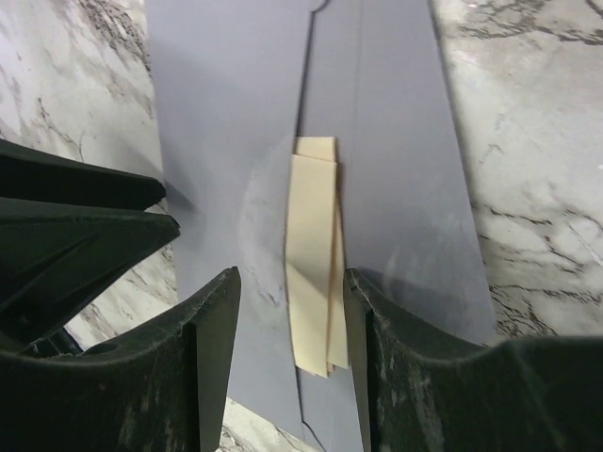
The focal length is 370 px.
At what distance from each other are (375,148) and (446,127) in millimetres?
25

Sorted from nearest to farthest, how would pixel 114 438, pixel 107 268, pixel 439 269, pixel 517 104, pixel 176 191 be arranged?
pixel 114 438, pixel 517 104, pixel 439 269, pixel 107 268, pixel 176 191

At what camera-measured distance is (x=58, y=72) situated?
0.236 metres

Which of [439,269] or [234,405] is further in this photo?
[234,405]

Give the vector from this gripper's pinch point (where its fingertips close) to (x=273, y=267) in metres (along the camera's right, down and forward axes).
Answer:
(-0.009, -0.001, 0.025)

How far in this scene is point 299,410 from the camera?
0.644 feet

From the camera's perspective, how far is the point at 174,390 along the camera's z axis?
0.077 meters

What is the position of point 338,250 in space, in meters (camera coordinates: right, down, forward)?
(0.014, 0.009, 0.152)

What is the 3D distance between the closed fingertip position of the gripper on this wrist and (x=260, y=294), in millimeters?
41

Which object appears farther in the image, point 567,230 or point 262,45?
point 262,45

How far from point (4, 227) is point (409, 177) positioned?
0.487ft

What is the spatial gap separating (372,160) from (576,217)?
0.065m

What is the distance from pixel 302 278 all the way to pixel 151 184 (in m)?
0.100

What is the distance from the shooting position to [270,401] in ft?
0.683

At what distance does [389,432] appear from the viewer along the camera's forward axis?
6.9 centimetres

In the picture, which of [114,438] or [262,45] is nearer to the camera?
[114,438]

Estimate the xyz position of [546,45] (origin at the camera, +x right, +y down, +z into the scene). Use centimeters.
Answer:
(6.5, -4.9, 9.8)

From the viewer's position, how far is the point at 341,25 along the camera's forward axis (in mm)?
126

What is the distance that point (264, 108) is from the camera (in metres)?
0.152

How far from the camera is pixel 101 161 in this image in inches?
9.37

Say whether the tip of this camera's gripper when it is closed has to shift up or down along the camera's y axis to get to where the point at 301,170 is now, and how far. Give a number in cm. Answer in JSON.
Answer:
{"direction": "up", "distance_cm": 4.3}

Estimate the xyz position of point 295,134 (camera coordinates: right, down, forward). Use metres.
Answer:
(-0.004, -0.038, 0.147)

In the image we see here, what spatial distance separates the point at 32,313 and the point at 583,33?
218 millimetres

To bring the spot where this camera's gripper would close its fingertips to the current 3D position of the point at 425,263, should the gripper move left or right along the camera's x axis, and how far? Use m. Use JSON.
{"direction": "right", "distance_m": 0.050}

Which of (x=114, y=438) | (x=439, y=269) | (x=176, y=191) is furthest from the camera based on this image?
(x=176, y=191)

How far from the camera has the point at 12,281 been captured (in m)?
0.145
